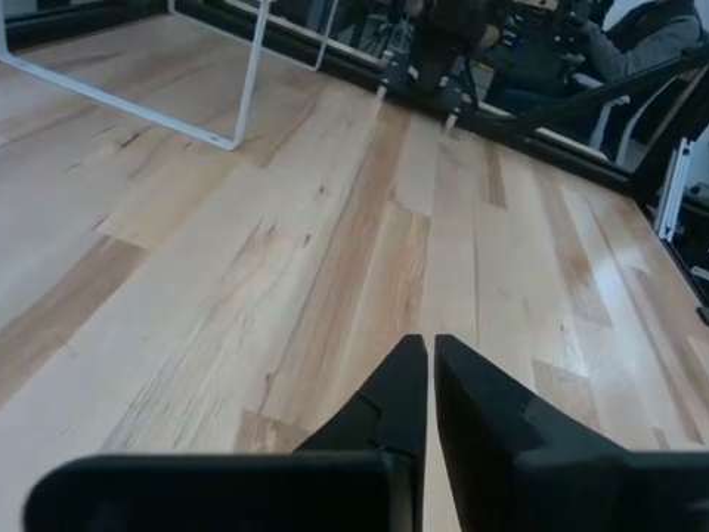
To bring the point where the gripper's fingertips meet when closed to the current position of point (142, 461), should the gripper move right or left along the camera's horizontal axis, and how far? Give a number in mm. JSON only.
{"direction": "left", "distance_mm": 34}

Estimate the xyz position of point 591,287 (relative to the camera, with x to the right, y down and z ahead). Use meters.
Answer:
(0.231, 0.021, 0.447)

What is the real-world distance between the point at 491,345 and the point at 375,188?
0.199 metres

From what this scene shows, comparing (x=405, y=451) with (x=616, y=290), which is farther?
(x=616, y=290)

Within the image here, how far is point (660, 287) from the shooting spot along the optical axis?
1.629ft

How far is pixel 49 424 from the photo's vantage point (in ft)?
0.681

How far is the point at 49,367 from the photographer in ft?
0.746

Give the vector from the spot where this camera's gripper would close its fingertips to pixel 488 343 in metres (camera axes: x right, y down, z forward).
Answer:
(0.077, 0.035, 0.226)

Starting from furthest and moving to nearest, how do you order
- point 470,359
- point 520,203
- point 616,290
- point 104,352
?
point 520,203
point 616,290
point 104,352
point 470,359

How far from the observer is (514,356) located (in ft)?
1.089

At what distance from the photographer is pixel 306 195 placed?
41.4 centimetres

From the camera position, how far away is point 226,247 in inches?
12.98

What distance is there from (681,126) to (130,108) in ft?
2.255

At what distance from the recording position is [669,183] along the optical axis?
0.634m

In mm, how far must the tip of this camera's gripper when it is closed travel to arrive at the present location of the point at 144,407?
169

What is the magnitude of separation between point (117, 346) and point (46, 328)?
3.3cm

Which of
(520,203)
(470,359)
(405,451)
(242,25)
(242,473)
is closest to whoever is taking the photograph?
(242,473)

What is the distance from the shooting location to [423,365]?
0.087m

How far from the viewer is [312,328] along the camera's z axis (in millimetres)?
296

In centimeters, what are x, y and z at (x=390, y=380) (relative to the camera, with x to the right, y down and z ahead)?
(0.6, 1.9, 8.0)

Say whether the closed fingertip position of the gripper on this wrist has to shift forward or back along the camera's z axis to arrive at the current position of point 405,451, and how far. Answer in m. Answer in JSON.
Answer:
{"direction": "back", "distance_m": 0.050}

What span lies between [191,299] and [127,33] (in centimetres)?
43.6

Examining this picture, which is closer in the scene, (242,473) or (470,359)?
(242,473)

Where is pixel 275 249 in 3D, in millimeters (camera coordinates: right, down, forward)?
(-55, -12, 345)

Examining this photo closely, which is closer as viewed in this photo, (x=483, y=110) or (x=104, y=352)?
(x=104, y=352)

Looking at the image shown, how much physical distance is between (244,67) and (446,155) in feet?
0.900

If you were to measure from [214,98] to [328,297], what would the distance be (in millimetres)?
296
